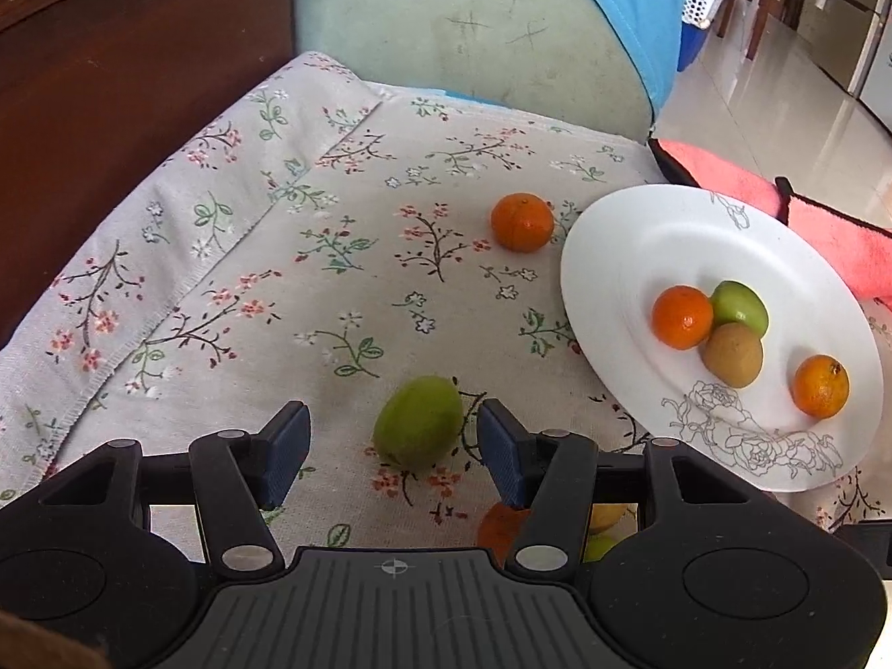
Before I pick it up, is the green fruit at (420, 422) wider than 13 mm? Return a boolean.

true

Using depth, how far is the floral cloth at (367, 276) from the green fruit at (420, 422)? No need to be exact. Tell me briefly.

roughly 93 mm

Which is farther from the spot the photo was taken from, the floral cloth at (367, 276) or the green fruit at (420, 422)? Tell me briefly.

The floral cloth is further.

